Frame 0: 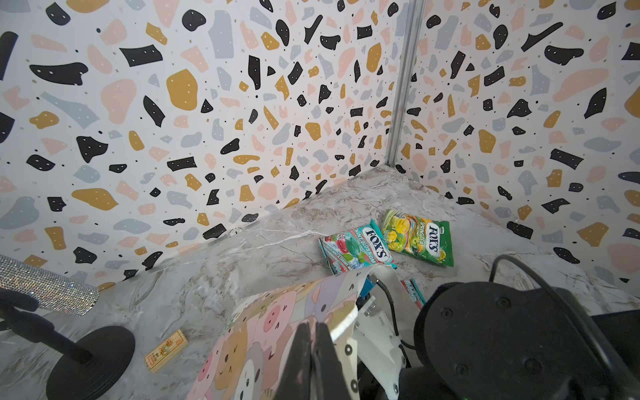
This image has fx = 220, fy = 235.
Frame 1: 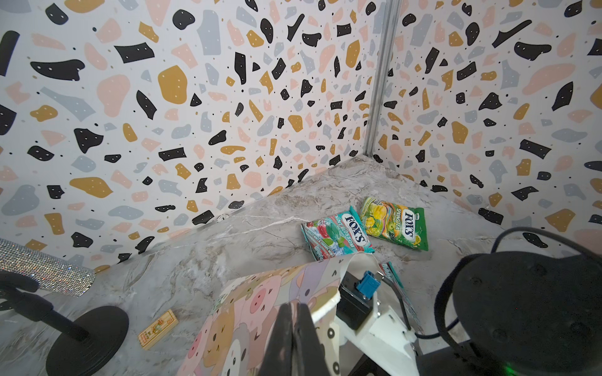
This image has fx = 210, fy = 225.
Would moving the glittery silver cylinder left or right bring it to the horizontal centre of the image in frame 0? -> right
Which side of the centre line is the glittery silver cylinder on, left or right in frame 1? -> left
